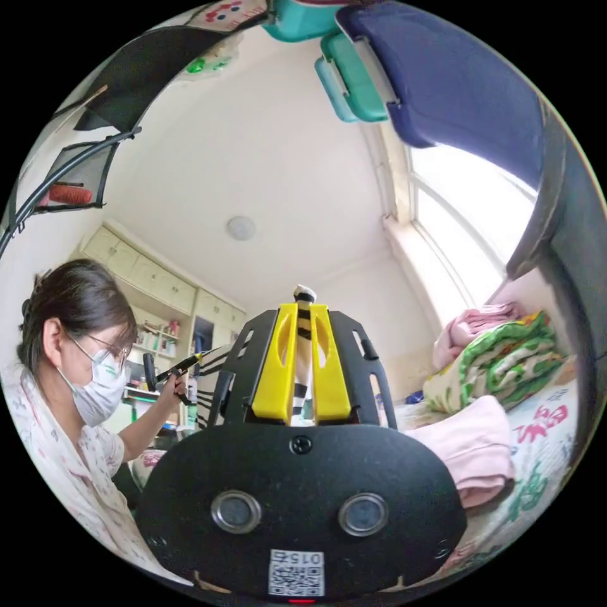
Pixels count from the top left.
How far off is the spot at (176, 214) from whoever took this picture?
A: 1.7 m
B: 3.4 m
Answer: B: 3.4 m
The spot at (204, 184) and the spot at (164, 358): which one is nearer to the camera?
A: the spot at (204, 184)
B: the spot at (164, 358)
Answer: A: the spot at (204, 184)
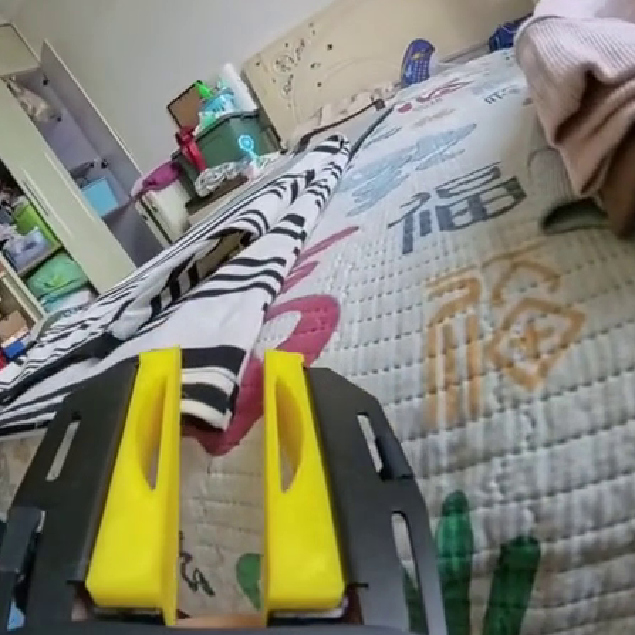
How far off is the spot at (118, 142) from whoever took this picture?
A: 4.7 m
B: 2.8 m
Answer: A: 4.7 m
